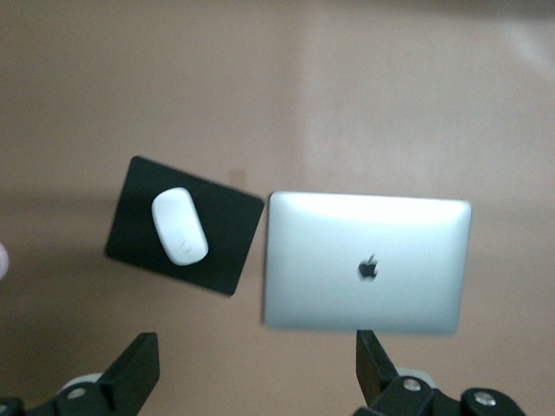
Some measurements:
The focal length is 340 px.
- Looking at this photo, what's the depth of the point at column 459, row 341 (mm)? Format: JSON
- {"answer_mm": 532}
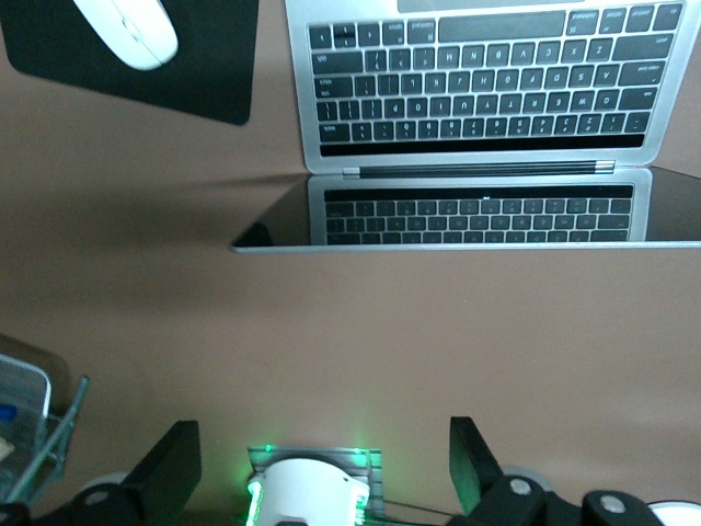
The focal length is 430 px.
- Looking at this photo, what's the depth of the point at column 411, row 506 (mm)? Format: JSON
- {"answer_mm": 663}
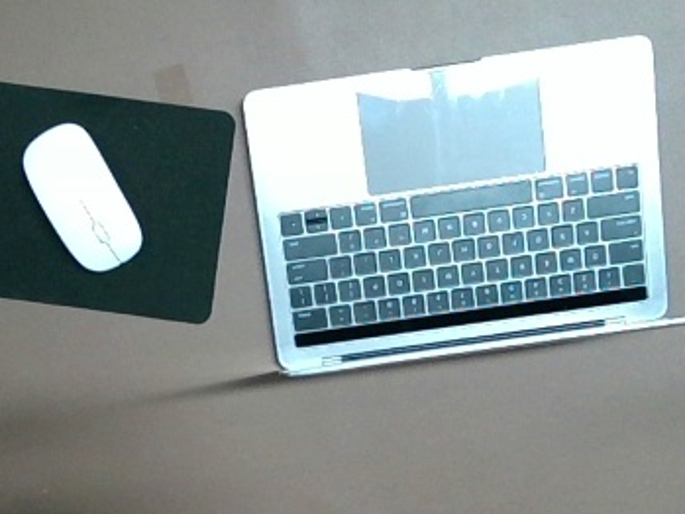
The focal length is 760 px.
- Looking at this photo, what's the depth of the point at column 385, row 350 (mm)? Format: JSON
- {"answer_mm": 594}
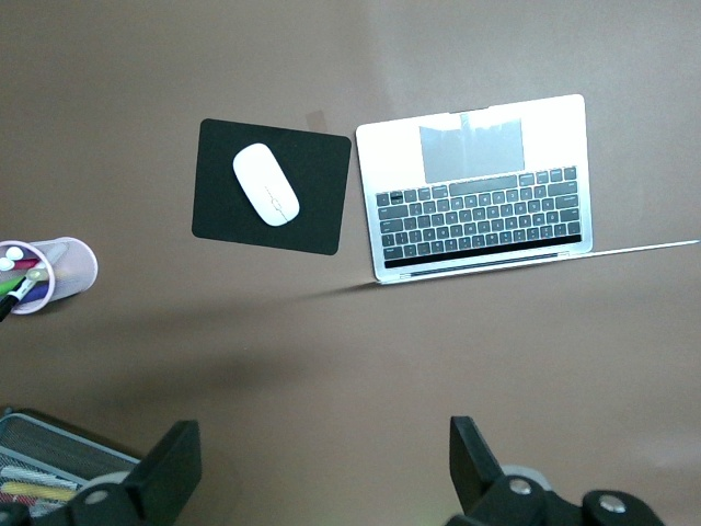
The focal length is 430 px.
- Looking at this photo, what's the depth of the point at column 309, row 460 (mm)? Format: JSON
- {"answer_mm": 637}
